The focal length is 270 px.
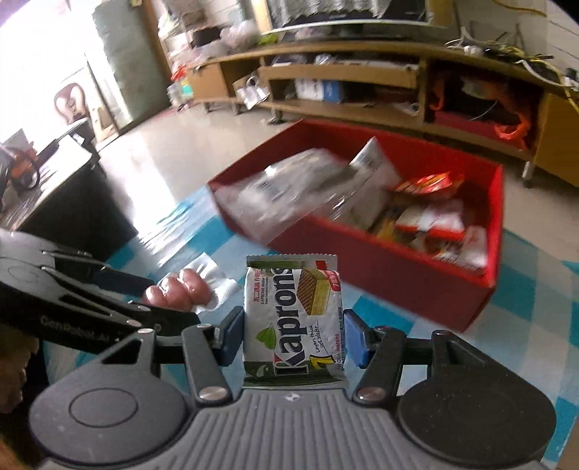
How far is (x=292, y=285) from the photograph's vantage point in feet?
0.46

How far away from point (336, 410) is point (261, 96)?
1.36 metres

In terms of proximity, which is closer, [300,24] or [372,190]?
[372,190]

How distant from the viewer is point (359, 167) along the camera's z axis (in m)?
0.25

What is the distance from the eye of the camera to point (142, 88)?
207.0cm

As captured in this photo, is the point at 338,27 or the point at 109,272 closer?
the point at 109,272

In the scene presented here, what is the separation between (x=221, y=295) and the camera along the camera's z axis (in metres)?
0.19

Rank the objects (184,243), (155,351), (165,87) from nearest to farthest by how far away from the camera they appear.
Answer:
(155,351)
(184,243)
(165,87)

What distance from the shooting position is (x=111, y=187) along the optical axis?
1290mm

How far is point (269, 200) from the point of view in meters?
0.23

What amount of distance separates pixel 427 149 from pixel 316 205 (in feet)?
0.56

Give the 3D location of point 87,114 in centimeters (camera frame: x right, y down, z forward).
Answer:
(-244.3, -163.9, 221.3)

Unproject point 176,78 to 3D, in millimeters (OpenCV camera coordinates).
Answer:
(-906, -1357, 1653)

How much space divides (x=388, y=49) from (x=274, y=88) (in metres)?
0.61

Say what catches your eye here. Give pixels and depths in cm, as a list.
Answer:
- dark cabinet (71,202): 30.1 cm
- sausage pack (181,290): 18.4 cm

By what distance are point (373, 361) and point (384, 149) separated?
299 millimetres

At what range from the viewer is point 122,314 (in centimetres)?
11.1

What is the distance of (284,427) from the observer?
46 millimetres
